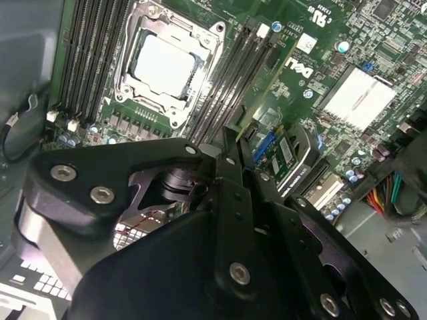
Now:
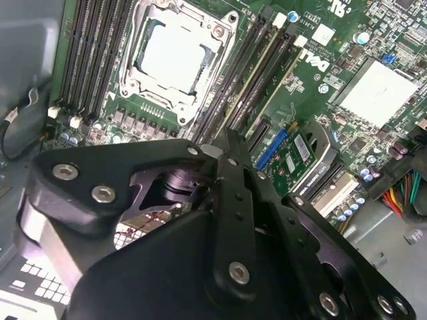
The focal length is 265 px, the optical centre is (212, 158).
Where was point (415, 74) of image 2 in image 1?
[394, 80]
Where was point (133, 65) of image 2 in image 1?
[127, 72]
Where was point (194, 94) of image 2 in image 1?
[185, 99]
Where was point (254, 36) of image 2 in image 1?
[241, 44]
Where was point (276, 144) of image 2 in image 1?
[264, 146]
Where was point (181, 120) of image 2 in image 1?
[173, 123]
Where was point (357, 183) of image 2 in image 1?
[342, 184]
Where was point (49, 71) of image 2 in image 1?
[48, 77]
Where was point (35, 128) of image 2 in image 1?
[35, 131]
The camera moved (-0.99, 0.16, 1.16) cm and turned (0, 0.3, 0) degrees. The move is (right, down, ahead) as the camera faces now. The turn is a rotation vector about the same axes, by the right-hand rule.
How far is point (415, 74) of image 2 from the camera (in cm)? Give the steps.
Match in image 1: (394, 80)
Lens distortion: small
Corrected for the turn = (394, 80) rotated by (0, -0.3, 0) degrees = (392, 80)
Parallax in x = 392 - 415 = -23 px
Pixels from centre = 392 - 212 = 180 px
Depth = (focal length * move right - pixels from centre * move ahead) / parallax = (265 * (-0.99) - 180 * 1.16) / (-23) = (-262.35 - 208.8) / (-23) = -471.15 / (-23) = 20.5 cm
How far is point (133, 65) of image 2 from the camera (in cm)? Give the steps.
Match in image 1: (127, 72)
Lens distortion: small
Corrected for the turn = (127, 72) rotated by (0, -0.3, 0) degrees = (125, 72)
Parallax in x = 125 - 133 = -8 px, too small to triangulate
Depth ~ 21.5 cm
